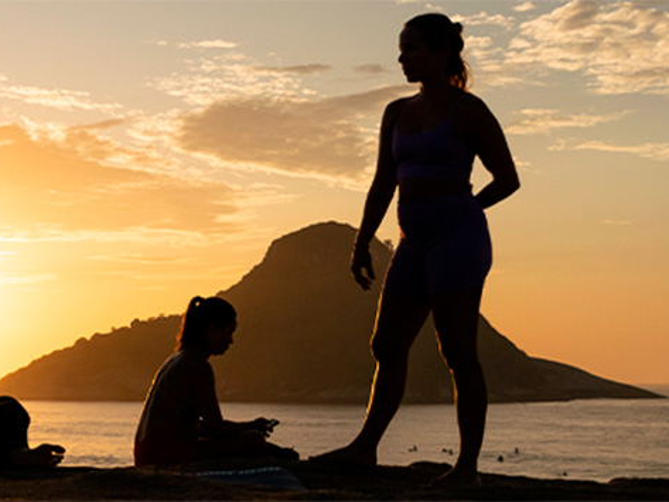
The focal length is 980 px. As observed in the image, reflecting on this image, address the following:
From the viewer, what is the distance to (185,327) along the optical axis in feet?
20.1

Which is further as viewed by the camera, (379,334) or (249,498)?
(379,334)

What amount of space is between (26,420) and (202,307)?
1260mm

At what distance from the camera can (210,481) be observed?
15.6 feet

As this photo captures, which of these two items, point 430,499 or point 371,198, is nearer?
point 430,499

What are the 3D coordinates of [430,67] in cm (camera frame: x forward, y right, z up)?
(564, 55, 105)

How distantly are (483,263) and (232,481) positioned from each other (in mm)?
1811

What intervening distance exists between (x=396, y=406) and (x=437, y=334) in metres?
0.68

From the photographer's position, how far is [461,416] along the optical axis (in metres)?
5.44

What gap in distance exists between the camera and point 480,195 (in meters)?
5.71

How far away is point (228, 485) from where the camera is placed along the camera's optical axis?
4698 mm

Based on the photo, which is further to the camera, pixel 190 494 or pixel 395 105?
pixel 395 105

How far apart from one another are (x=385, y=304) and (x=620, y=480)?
1.81 metres

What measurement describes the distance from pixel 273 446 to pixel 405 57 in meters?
2.57

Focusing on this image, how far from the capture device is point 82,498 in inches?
167

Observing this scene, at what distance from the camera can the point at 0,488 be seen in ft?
14.8

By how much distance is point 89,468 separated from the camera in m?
5.35

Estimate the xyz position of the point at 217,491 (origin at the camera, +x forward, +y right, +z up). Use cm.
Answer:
(442, -53, -109)

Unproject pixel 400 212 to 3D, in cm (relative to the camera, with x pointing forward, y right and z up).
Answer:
(573, 39, 22)

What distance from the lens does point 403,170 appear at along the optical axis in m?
5.70

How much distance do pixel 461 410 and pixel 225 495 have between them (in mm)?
1678
